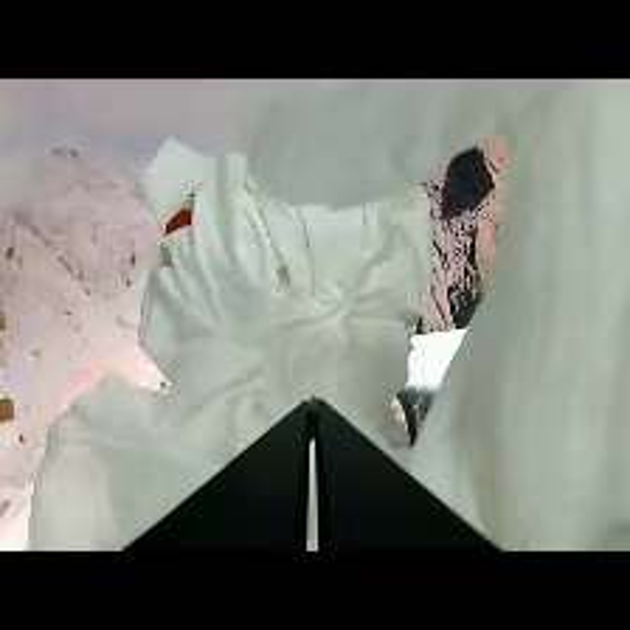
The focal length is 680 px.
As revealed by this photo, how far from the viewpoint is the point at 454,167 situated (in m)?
0.80

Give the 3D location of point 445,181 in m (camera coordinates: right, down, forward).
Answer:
(0.176, -0.168, 0.787)

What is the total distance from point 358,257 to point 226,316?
14.5 cm

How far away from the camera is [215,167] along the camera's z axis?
0.73m

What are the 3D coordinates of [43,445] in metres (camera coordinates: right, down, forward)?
(-0.242, 0.116, 0.652)

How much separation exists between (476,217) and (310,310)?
23.7cm

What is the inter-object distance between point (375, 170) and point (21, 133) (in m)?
0.43

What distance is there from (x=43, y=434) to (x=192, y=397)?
0.15m

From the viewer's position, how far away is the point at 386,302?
27.10 inches

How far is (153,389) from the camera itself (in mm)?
679

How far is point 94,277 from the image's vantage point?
2.405 ft

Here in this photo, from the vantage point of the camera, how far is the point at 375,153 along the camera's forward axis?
78.7 cm

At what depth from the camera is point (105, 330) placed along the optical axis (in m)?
0.70

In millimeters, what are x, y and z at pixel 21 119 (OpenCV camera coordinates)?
(-333, -251, 821)

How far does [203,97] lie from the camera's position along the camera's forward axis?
84.3cm

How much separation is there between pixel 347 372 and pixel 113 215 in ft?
1.07

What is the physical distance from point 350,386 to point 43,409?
0.993 feet

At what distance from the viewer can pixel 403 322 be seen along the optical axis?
0.70 m
